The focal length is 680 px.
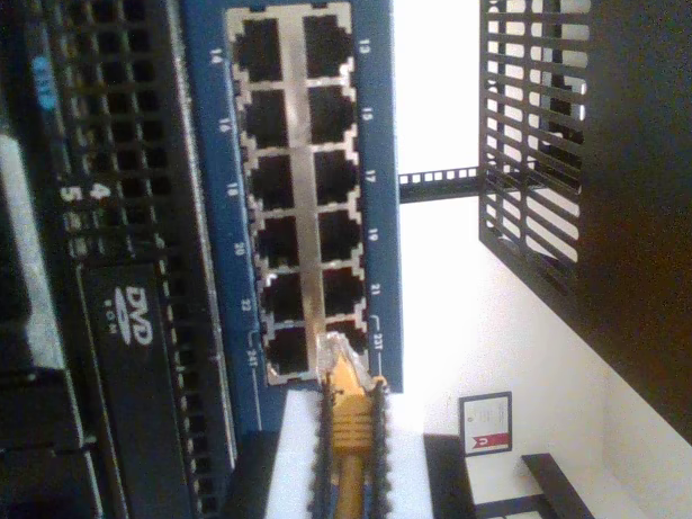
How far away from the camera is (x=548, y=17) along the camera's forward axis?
1.397 ft

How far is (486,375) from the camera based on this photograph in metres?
3.28

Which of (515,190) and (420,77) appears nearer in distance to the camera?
(515,190)

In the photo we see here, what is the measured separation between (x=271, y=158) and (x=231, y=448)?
0.229 ft

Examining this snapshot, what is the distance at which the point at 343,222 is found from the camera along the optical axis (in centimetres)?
16.1

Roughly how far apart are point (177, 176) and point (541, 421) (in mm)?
3624

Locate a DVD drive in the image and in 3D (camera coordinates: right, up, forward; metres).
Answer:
(142,318), at (-0.043, -0.012, 0.148)

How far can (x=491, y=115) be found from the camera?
0.56 m

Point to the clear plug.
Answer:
(339, 359)

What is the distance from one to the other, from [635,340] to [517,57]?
0.23 metres

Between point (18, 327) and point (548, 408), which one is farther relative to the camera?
point (548, 408)

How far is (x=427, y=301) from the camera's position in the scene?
9.664ft

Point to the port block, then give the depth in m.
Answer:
(295, 193), 0.156 m

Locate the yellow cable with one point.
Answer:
(351,440)

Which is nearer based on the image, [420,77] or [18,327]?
[18,327]

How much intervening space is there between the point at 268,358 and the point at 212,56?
2.82 inches

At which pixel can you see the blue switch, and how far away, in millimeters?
(205, 125), 147 millimeters

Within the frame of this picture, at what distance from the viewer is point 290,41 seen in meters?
0.14

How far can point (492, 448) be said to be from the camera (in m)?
3.60

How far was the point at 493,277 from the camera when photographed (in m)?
2.97

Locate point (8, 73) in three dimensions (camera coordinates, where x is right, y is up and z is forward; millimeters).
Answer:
(-62, 34, 127)

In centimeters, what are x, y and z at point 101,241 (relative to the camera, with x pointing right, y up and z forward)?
(-5.0, 0.4, 14.2)
